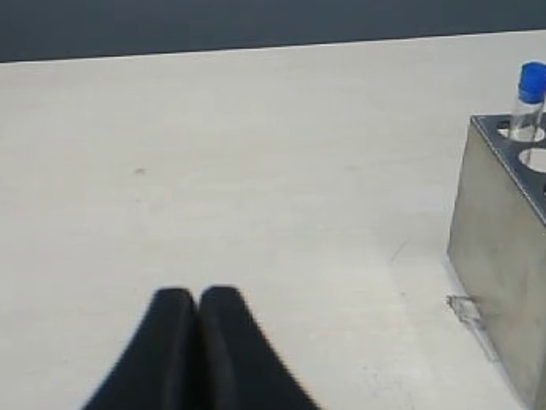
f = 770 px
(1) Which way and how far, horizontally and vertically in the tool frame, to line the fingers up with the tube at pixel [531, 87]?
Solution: 162 mm to the right, then 35 mm down.
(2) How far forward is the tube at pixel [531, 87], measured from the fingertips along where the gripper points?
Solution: 257 mm.
